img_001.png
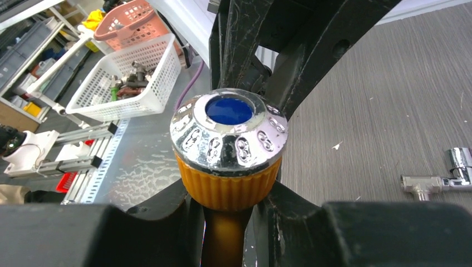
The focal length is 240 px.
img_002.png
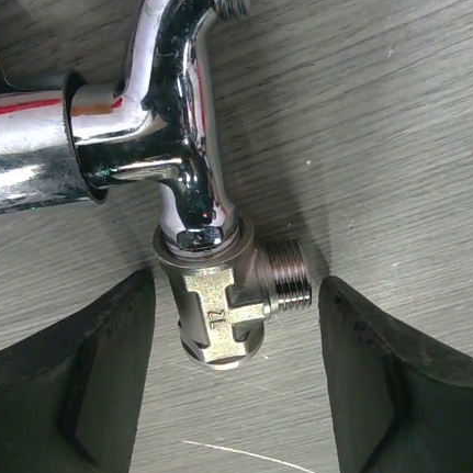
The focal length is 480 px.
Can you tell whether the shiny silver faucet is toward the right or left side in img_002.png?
left
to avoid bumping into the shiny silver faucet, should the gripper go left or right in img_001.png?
left
